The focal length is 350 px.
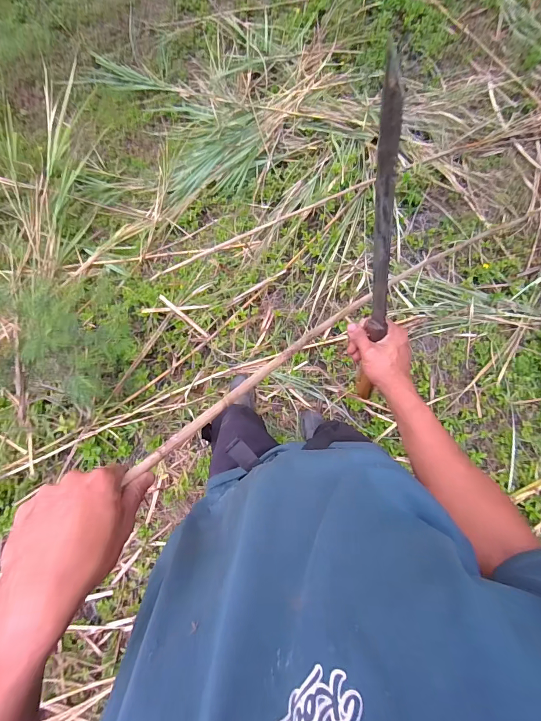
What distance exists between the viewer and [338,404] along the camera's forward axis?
1.433 meters

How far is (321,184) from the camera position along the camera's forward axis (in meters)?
1.869

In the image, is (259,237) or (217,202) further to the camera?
(217,202)

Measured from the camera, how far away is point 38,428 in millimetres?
1512

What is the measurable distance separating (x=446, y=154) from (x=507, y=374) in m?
1.215

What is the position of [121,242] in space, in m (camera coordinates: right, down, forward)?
(-1.022, -0.808, 2.390)

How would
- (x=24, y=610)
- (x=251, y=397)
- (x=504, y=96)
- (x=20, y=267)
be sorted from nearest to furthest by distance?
(x=24, y=610)
(x=251, y=397)
(x=504, y=96)
(x=20, y=267)

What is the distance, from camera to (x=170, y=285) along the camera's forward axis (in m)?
1.759

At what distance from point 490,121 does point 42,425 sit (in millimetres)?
2820

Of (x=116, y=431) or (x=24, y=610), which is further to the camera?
(x=116, y=431)

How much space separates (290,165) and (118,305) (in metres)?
1.327

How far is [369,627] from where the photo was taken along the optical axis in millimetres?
195

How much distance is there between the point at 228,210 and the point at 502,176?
1549mm

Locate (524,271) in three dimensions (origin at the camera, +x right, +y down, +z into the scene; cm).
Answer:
(121.3, -42.3, 166.9)

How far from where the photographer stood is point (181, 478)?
1.363 meters

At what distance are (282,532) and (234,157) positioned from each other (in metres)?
2.615

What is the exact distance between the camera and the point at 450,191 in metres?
1.813

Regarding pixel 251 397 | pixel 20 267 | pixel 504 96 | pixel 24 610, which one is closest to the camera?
pixel 24 610

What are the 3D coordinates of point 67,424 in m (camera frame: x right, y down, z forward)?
(-0.765, 0.241, 1.314)

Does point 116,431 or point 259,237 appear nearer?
point 116,431

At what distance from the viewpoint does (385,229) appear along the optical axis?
0.433 meters

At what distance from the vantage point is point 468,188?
5.976ft

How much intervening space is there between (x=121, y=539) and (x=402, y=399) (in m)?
0.373
